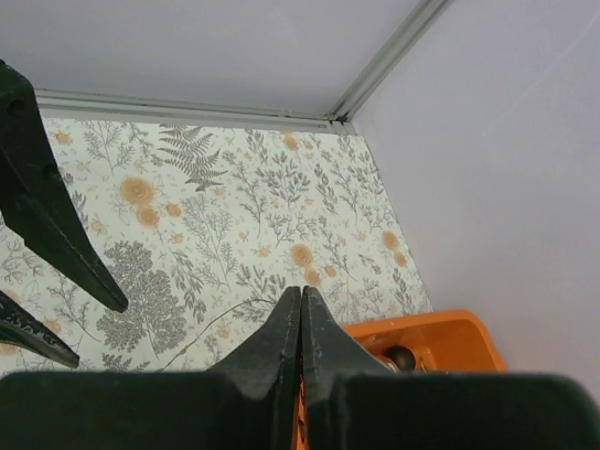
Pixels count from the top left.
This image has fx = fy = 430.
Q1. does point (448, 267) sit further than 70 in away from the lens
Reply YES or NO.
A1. NO

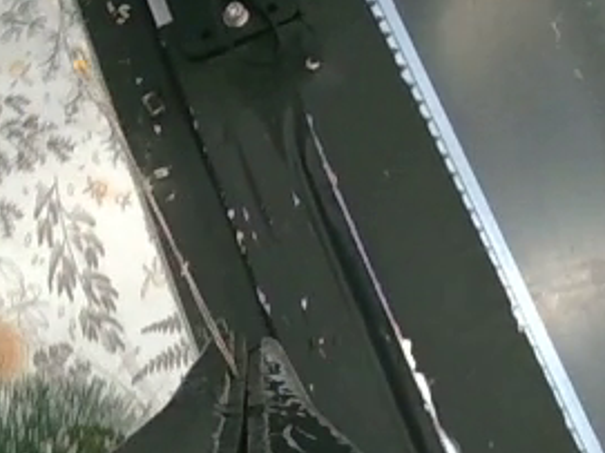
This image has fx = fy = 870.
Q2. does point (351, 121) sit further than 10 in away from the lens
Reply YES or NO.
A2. YES

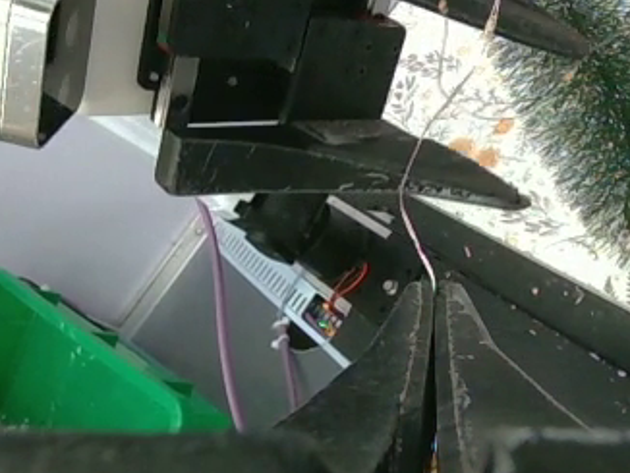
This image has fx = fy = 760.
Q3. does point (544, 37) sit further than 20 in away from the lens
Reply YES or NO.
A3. NO

